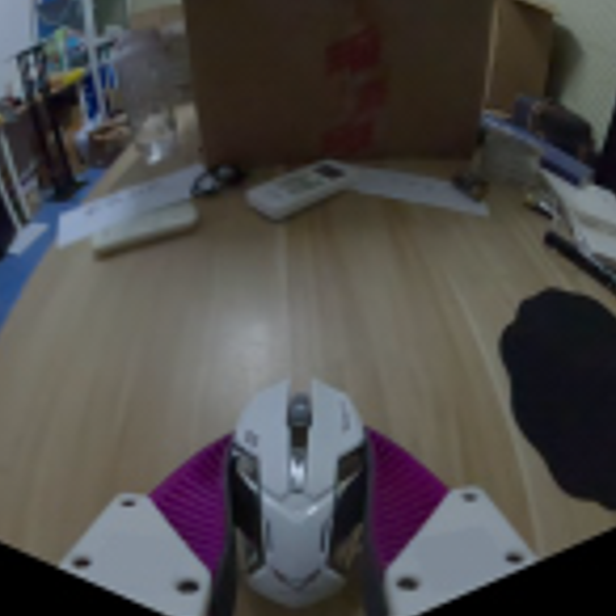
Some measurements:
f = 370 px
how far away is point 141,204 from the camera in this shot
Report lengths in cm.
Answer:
about 41.6 cm
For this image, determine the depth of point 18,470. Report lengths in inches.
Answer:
about 7.0 in
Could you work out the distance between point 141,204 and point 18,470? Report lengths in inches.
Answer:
about 13.5 in
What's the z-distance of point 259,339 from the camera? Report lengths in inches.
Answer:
about 10.5 in
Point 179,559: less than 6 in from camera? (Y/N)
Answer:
Y
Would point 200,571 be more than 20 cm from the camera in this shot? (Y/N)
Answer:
N
